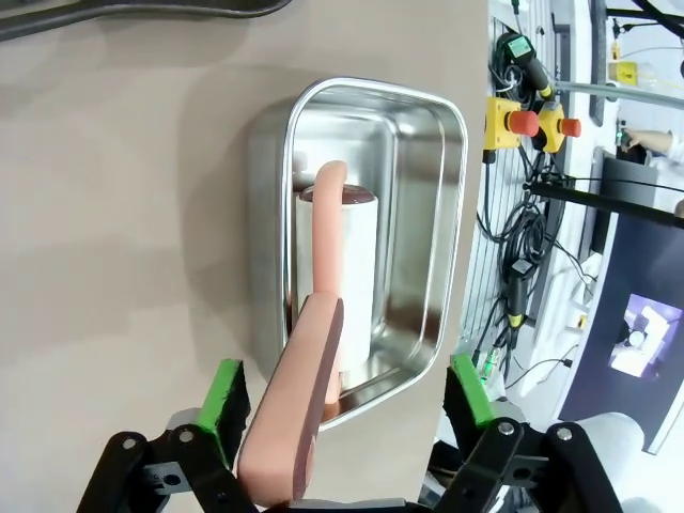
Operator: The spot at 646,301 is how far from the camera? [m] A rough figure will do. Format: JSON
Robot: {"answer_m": 0.71}
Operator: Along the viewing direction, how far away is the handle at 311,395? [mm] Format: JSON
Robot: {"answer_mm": 122}
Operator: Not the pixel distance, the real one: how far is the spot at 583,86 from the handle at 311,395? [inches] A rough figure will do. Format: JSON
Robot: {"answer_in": 34}
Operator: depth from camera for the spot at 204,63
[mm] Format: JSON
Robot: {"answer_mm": 164}
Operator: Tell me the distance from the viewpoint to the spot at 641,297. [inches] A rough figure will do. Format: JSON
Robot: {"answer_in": 28}
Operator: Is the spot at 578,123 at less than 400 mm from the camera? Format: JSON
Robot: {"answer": false}
